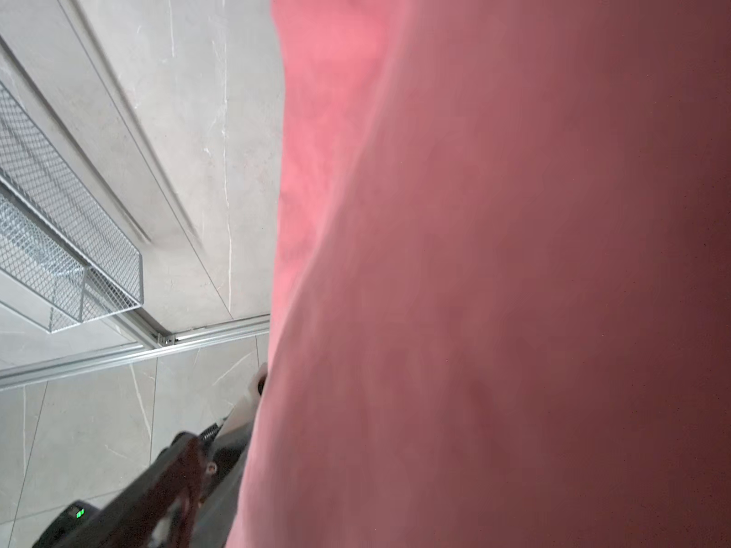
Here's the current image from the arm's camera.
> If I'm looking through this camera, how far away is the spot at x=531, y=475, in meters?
0.107 meters, roughly.
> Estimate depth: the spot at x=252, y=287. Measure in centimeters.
68.8 centimeters or so.
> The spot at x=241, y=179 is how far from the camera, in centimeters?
The depth is 45.6 centimeters.
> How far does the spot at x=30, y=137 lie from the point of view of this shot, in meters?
The camera is 0.323 meters from the spot at x=30, y=137.
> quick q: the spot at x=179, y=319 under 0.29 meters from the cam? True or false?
false
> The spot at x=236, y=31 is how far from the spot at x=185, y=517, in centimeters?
39.2 centimeters or so.
